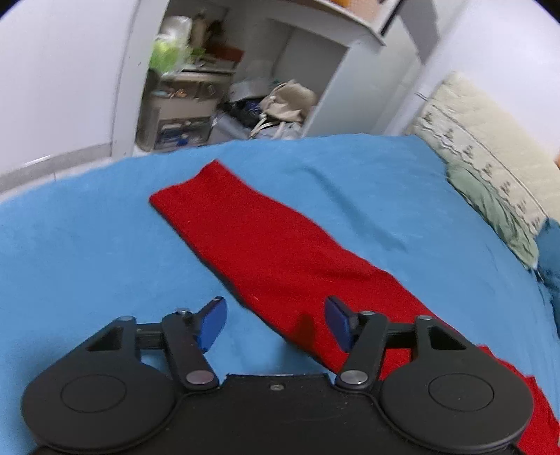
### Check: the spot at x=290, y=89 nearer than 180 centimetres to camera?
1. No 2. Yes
2.

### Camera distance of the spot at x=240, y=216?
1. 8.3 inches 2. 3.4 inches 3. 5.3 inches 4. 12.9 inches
1.

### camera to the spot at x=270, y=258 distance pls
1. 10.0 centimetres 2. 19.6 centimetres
2.

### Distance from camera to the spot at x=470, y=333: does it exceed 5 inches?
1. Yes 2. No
1.

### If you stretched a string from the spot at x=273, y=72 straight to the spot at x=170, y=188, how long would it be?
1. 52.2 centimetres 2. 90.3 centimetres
2.

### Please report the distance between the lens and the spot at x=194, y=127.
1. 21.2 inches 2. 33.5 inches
2.

